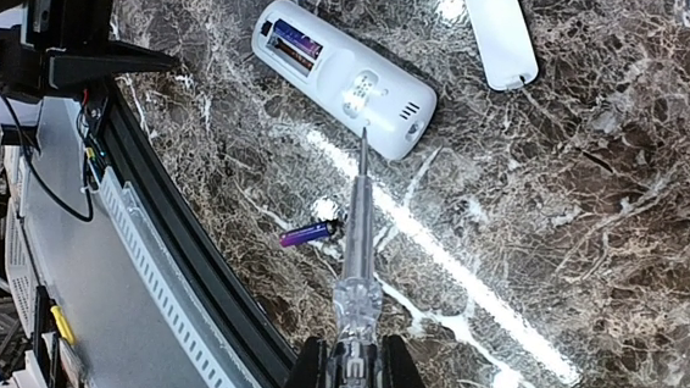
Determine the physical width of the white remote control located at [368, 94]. About 43 mm.
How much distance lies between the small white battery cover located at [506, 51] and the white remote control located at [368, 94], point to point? About 77 mm.
